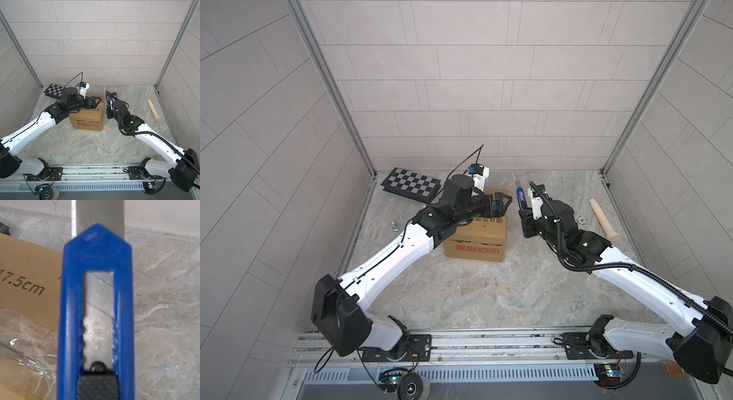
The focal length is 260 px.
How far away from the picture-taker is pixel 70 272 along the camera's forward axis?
84 millimetres

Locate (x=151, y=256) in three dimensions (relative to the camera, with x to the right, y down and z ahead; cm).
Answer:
(9.6, -7.5, 50.1)

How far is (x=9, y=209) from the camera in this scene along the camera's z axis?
0.651 m

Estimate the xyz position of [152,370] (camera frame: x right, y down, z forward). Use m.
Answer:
(0.074, 0.096, 0.369)

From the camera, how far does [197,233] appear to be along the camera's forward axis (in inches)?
21.35

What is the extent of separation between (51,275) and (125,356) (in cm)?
16.4

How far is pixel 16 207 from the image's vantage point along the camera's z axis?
651 mm

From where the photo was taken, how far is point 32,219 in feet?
1.957

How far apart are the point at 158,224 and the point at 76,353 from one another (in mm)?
523

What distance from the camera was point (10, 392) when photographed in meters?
0.167

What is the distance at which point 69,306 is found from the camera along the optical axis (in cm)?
8.1

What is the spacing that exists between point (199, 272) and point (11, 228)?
40.9 cm

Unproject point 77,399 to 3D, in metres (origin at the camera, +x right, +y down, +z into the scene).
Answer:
(-0.006, 0.027, 0.072)

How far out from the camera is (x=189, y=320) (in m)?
0.413

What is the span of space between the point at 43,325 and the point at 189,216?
0.430m

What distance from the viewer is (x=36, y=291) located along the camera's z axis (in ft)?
0.713
